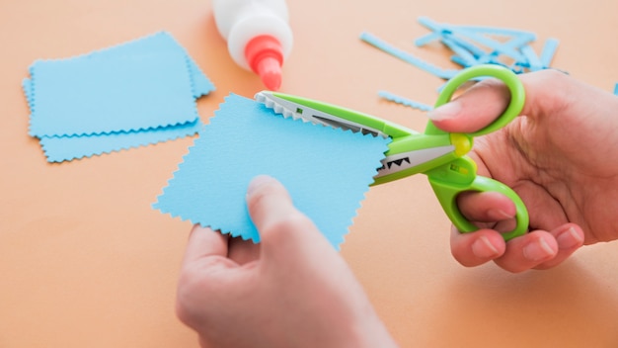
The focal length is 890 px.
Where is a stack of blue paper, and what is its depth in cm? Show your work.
Location: (114, 99)
Opposite edges: (31, 115), (206, 79)
Size in the image = sqrt((206 - 31)^2 + (115 - 79)^2) = 179 px
Physical size: about 11.0 cm
Distance = focal length * physical size / size in the image = 890 * 11.0 / 179 = 54.7 cm
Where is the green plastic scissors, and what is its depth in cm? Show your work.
Location: (424, 145)
Opposite edges: (256, 96), (524, 205)
Size in the image = sqrt((524 - 256)^2 + (205 - 96)^2) = 289 px
Physical size: about 13.8 cm
Distance = focal length * physical size / size in the image = 890 * 13.8 / 289 = 42.5 cm
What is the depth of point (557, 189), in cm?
48.8
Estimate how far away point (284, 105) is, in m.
0.445
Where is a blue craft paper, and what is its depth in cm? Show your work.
Location: (277, 155)
Opposite edges: (175, 173), (380, 165)
Size in the image = sqrt((380 - 175)^2 + (173 - 165)^2) = 205 px
Physical size: about 9.8 cm
Distance = focal length * physical size / size in the image = 890 * 9.8 / 205 = 42.5 cm
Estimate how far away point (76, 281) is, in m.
0.452
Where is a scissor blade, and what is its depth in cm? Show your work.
Location: (312, 114)
Opposite edges: (255, 96), (387, 136)
Size in the image = sqrt((387 - 255)^2 + (136 - 96)^2) = 138 px
Physical size: about 6.9 cm
Distance = focal length * physical size / size in the image = 890 * 6.9 / 138 = 44.5 cm
